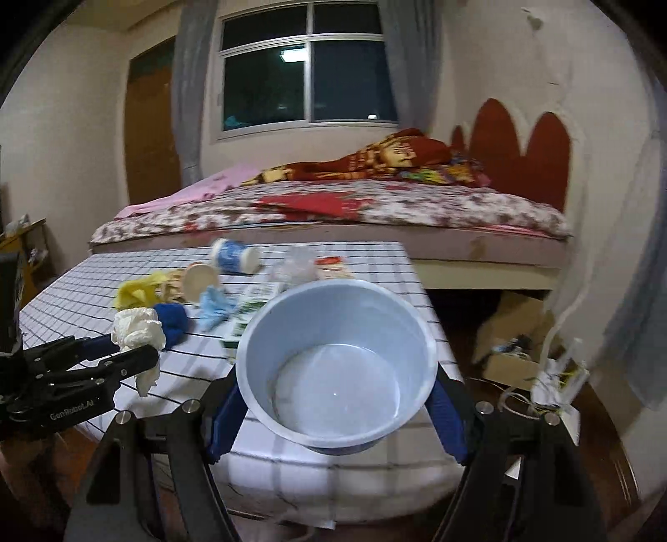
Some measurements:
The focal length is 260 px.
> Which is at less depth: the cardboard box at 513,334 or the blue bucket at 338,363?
The blue bucket
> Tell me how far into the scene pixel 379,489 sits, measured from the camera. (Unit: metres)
0.153 metres
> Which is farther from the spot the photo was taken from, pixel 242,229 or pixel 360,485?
Pixel 242,229
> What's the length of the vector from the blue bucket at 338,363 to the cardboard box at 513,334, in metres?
0.999 metres
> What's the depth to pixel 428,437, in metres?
0.177 metres
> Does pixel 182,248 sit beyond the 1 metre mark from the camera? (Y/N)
N
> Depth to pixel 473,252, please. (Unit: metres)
0.682 metres
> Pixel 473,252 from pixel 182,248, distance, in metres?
0.899 metres
